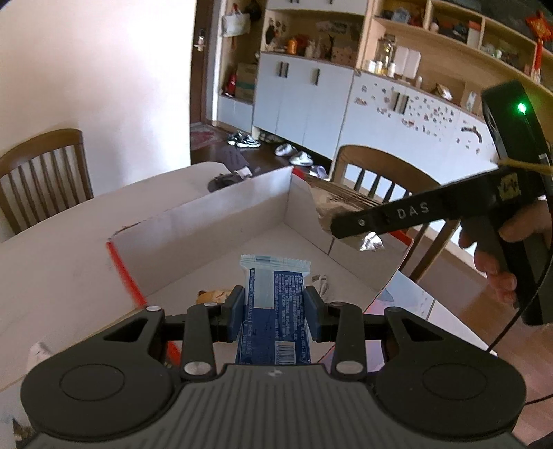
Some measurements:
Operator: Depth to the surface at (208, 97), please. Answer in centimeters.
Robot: 274.0
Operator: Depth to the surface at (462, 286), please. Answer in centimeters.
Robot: 143.0
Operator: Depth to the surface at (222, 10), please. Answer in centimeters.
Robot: 201.3
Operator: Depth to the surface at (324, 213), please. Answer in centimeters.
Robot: 21.8
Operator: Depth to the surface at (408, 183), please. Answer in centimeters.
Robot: 70.9
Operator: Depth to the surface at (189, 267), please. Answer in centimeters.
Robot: 33.0
